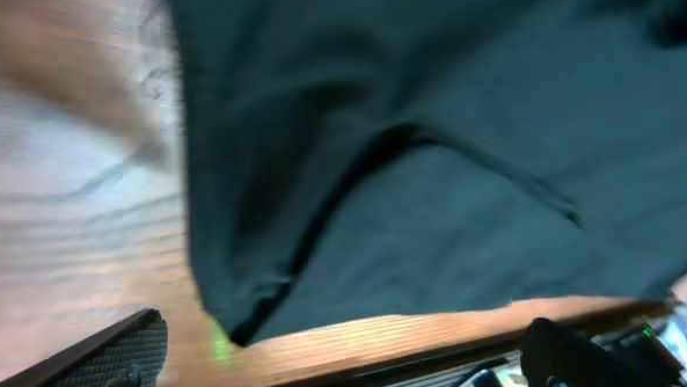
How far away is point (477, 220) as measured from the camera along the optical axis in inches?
7.14

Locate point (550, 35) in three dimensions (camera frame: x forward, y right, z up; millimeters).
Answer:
(122, 68, 52)

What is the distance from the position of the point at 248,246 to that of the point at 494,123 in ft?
0.338

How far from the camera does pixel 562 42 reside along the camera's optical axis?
12.6cm

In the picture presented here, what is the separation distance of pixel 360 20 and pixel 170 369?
0.196 meters

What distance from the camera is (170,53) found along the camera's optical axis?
3.52 inches

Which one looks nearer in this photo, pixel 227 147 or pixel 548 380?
pixel 548 380

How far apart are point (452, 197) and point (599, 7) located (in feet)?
0.271

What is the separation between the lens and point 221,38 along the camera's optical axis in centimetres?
9.0

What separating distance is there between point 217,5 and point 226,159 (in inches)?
1.74

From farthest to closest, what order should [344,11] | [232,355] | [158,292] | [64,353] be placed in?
[232,355] → [158,292] → [344,11] → [64,353]

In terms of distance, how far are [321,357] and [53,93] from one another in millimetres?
222

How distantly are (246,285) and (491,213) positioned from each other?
0.388ft

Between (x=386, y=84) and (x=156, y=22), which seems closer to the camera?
(x=156, y=22)

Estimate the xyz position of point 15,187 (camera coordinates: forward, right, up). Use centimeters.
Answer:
(10.0, -8.7, 0.2)

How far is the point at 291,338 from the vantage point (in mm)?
219

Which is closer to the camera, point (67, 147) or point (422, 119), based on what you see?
point (67, 147)

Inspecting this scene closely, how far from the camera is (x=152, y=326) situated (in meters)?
0.089

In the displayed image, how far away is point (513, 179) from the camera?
171 millimetres

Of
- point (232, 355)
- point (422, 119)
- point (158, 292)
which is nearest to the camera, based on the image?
point (422, 119)

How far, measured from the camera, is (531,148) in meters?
0.161

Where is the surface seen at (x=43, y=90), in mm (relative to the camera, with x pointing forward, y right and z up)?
(86, -69, 24)

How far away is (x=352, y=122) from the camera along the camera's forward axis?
117 mm
